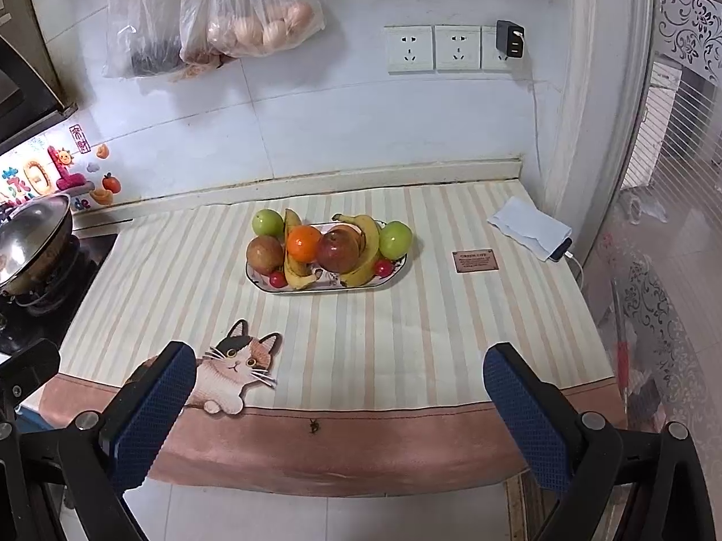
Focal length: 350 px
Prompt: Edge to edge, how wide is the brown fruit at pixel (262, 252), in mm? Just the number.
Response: 61

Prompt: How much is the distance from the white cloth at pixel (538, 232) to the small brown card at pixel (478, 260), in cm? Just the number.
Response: 13.4

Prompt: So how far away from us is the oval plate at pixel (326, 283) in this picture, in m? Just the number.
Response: 0.569

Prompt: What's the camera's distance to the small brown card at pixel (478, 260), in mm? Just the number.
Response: 577

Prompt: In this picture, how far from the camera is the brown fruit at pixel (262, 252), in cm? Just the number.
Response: 56.9

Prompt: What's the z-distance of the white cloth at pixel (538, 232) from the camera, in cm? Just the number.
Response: 57.0

